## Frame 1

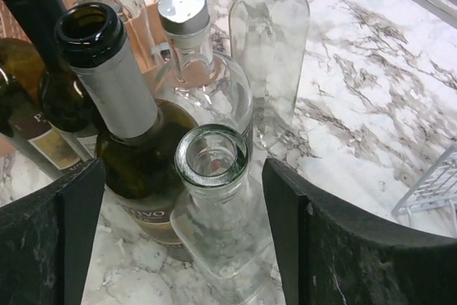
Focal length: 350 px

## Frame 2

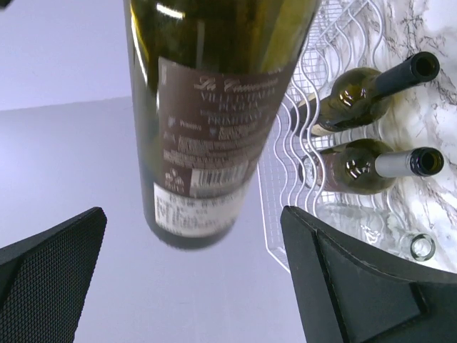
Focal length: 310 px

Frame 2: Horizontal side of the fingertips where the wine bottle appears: right
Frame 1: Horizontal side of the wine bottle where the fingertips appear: right
